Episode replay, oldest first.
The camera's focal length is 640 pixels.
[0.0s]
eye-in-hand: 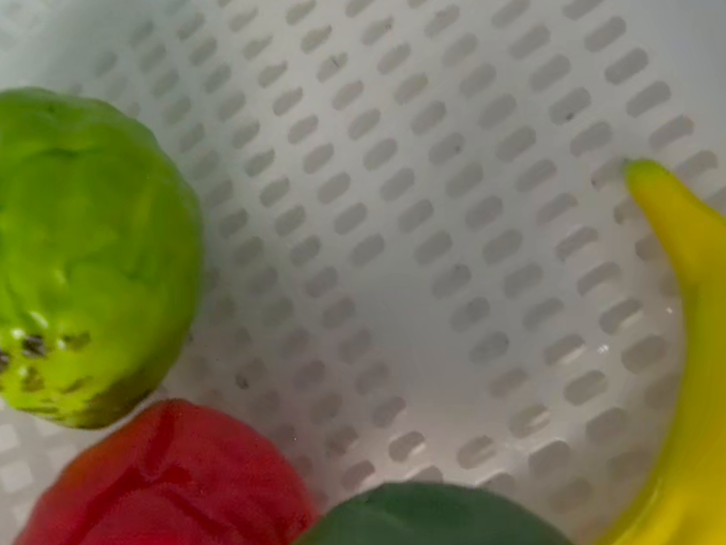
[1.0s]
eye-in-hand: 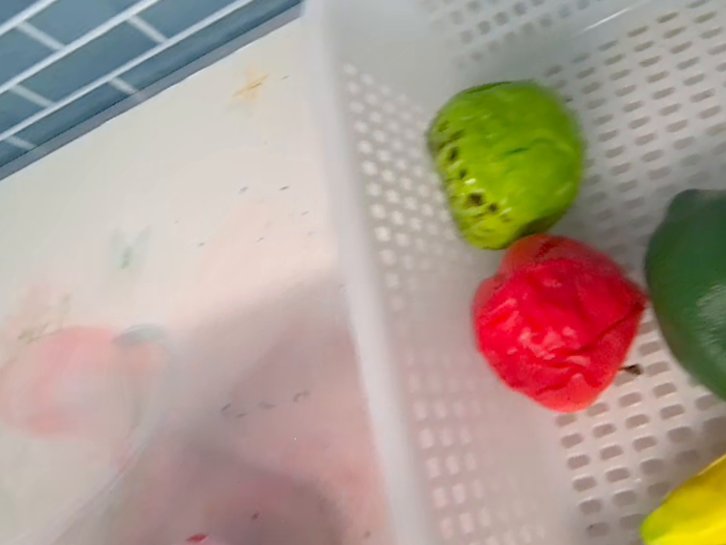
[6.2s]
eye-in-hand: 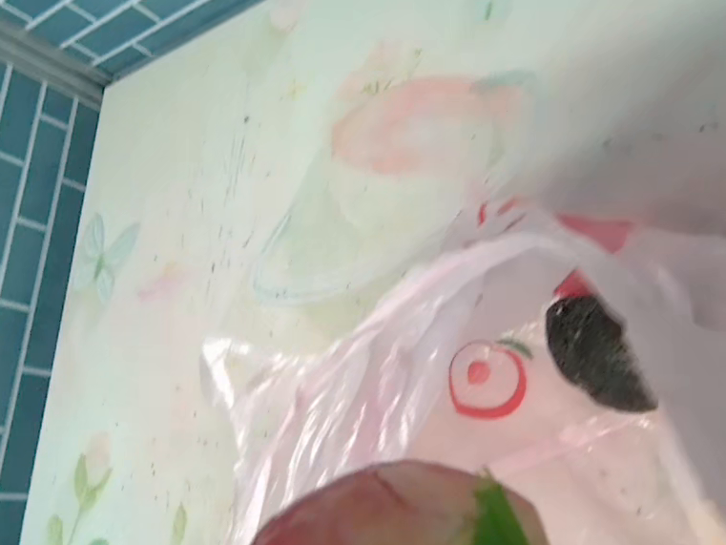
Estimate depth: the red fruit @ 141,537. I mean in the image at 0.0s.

12.7 cm

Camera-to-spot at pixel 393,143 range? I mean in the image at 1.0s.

32.2 cm

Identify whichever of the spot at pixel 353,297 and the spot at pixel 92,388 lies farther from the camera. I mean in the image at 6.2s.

the spot at pixel 92,388

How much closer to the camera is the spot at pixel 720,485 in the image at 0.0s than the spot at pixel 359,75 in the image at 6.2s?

40.9 cm

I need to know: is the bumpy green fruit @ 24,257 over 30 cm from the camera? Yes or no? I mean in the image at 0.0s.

no

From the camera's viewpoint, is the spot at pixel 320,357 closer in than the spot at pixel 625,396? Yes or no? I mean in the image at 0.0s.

no

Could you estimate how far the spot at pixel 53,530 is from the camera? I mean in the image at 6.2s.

63.8 cm

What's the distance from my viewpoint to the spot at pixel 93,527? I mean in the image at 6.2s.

60.4 cm

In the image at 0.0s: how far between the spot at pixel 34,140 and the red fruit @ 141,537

8.1 cm

